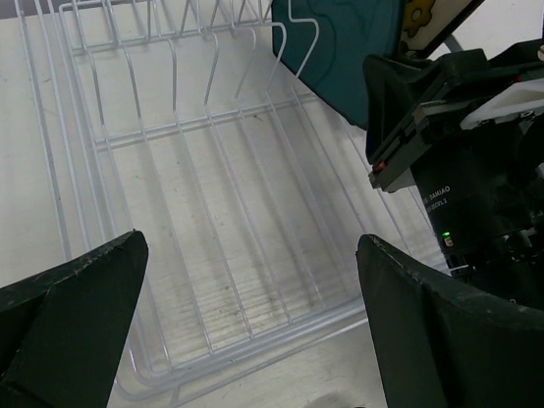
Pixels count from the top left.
**Question:** would 15 in of forward travel leave the gripper short of the dish rack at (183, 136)
Answer yes or no.
**Answer:** no

